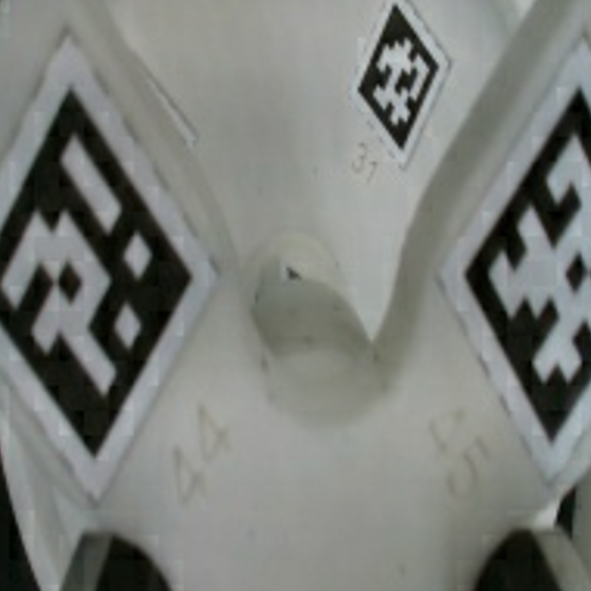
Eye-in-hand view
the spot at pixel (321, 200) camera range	176 millimetres
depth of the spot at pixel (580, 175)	65 millimetres
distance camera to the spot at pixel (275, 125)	172 millimetres
